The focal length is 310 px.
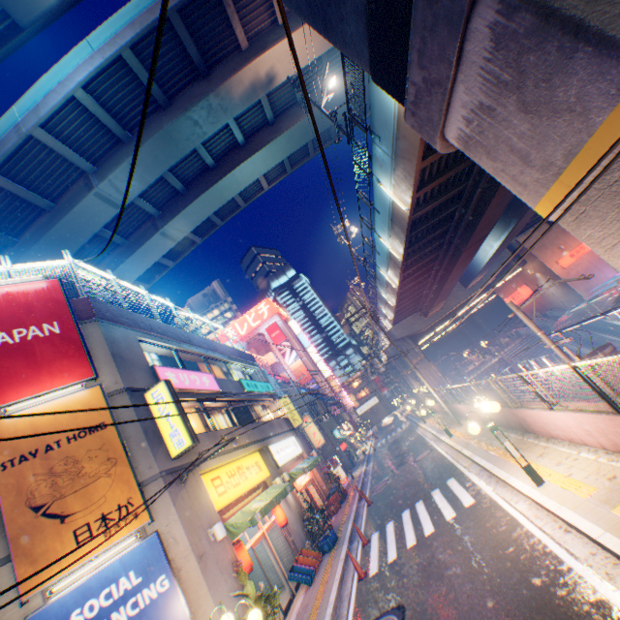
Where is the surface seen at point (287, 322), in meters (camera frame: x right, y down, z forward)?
(-4.78, 2.54, 65.12)

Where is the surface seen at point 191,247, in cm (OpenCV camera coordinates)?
(-1132, -596, 2956)

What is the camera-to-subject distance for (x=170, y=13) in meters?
15.7

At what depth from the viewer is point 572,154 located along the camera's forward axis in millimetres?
5270

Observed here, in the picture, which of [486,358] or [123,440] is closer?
[123,440]

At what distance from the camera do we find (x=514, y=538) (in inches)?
273

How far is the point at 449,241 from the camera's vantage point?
19.4 meters

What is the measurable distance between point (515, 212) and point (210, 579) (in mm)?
24829

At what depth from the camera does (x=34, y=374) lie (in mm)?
9242

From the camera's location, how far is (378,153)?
12516mm

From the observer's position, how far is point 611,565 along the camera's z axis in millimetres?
4879

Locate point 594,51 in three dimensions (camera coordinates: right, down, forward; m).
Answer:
(3.89, -3.53, 4.24)

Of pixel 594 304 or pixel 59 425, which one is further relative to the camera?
pixel 594 304

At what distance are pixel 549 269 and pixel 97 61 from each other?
1601 inches

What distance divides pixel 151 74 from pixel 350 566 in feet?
47.6

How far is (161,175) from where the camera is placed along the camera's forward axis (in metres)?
20.5

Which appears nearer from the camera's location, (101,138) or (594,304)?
(101,138)

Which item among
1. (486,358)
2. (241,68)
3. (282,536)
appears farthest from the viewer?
(486,358)

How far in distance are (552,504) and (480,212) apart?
12.6m

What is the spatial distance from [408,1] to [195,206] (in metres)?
21.0

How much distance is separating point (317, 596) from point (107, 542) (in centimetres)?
694

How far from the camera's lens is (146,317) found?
14539mm

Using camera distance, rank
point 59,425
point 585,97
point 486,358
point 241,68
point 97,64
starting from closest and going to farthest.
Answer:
1. point 585,97
2. point 59,425
3. point 97,64
4. point 241,68
5. point 486,358
